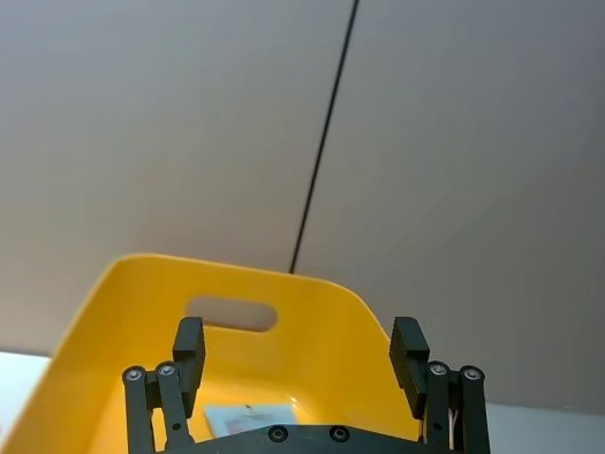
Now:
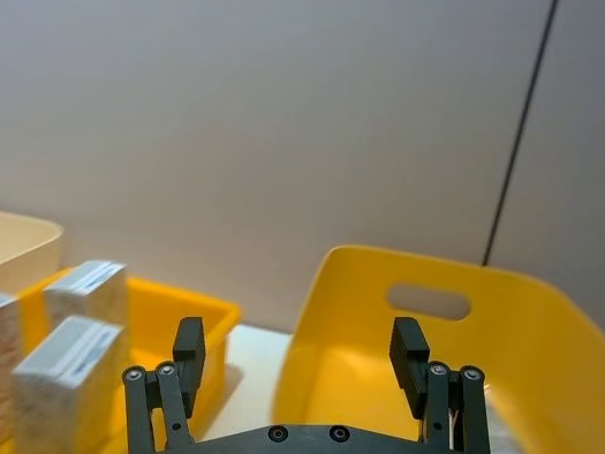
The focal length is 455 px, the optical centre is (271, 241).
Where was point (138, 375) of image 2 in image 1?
on the gripper
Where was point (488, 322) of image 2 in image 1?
[294, 332]
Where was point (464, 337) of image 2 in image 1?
[271, 349]
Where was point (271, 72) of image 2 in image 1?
[26, 26]
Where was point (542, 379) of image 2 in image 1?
[343, 393]
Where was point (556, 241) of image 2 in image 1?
[359, 246]
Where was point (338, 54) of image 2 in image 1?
[118, 15]
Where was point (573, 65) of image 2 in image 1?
[376, 63]
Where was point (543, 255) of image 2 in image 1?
[347, 260]
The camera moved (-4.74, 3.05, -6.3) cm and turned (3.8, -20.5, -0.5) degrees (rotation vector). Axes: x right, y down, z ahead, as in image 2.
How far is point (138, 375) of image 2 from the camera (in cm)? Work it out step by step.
In image 1: it moves with the camera, so can't triangulate
Depth by eye ≈ 14.5 cm
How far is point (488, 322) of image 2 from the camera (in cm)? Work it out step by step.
In image 1: (294, 332)
Lens distortion: small
Corrected for the turn = (294, 332) rotated by (-3.8, 20.5, 0.5) degrees = (469, 375)
Shift in y = 375 − 322 = 53 px
Pixels from centre = 375 − 241 = 134 px
Depth = (focal length × move down − pixels from centre × move ahead) / shift = (455 × 3.05 − 134 × (-6.3)) / 53 = (1387.75 − (-844.2)) / 53 = 2231.95 / 53 = 42.1 cm
